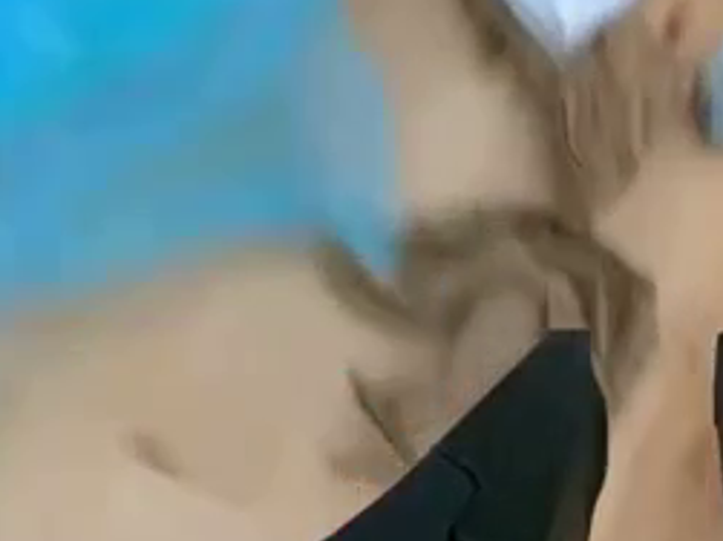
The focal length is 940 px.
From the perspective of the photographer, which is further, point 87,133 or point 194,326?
point 194,326

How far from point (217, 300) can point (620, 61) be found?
0.153 metres

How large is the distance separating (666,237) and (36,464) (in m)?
0.206

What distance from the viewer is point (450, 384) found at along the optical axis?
0.917 feet

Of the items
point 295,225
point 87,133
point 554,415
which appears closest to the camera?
point 554,415

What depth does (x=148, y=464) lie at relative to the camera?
0.290 metres

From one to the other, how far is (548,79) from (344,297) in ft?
0.326

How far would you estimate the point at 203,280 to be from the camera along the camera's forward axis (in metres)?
0.300

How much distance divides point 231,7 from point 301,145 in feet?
0.145

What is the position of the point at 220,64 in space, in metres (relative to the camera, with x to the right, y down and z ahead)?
(-0.036, -0.054, 0.255)

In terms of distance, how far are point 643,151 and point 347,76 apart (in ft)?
0.358

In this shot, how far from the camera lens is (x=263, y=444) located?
293 millimetres

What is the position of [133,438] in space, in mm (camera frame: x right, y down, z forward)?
(-63, 48, 291)

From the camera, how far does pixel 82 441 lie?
290 mm

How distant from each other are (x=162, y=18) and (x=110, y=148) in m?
0.035

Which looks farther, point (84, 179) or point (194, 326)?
point (194, 326)

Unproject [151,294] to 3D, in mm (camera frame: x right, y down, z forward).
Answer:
(-60, 7, 298)

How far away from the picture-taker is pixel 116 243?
0.863ft

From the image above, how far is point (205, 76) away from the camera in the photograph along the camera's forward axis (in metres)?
0.253

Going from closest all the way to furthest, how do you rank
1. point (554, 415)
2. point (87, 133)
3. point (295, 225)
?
point (554, 415) → point (87, 133) → point (295, 225)

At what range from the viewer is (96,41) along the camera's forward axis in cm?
23.8

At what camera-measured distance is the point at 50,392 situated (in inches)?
11.50
